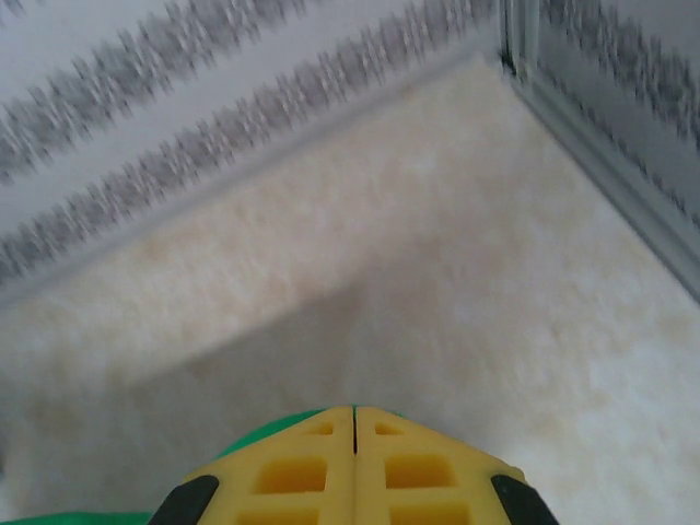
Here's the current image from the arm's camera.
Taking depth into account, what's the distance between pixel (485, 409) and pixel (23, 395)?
62 cm
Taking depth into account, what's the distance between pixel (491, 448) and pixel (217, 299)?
37 cm
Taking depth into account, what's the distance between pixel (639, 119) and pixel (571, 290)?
20 cm
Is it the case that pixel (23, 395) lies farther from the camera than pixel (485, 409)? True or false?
True
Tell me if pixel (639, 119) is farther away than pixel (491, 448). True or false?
True
